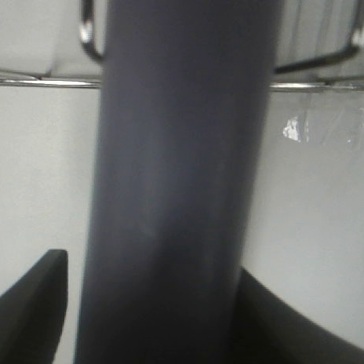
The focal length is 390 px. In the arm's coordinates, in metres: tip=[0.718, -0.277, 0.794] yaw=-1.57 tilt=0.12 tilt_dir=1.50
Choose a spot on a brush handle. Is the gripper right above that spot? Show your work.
Brush handle: pixel (180, 196)
Where the gripper would land: (133, 276)
Offset right in the image ≈ 0.012 m
Offset up in the image ≈ 0.035 m
Image right, in the arm's axes = (cos(yaw), sin(yaw)) = (cos(-1.57), sin(-1.57)) = (0.001, -1.000)
Image up, in the arm's axes = (-sin(yaw), cos(yaw)) = (1.000, 0.001)
Move = offset right · image right + offset up · image up = 0.012 · (0.001, -1.000) + 0.035 · (1.000, 0.001) = (0.035, -0.012) m
Goal = tip + move = (0.718, -0.277) + (0.035, -0.012) = (0.753, -0.289) m
Length of the move = √(0.035² + (-0.012)²) = 0.037 m
Lined up (within 0.02 m)? 0.037 ≥ 0.02, so no
